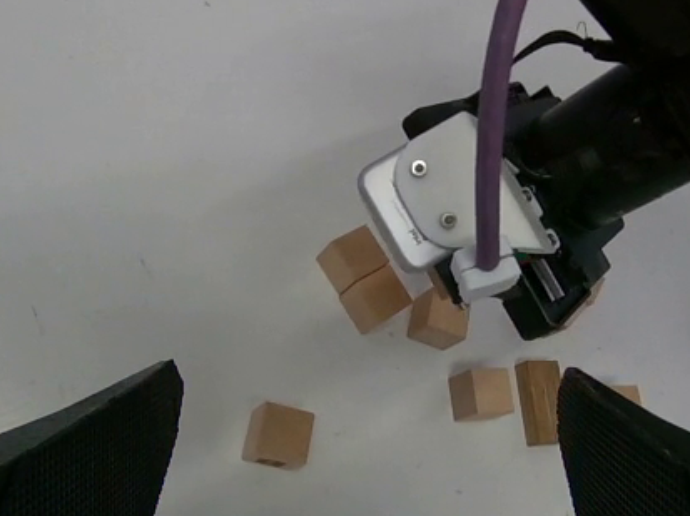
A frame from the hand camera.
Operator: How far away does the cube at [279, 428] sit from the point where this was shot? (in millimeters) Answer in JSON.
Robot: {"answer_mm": 362}
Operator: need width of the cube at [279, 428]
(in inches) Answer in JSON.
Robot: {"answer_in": 1.4}
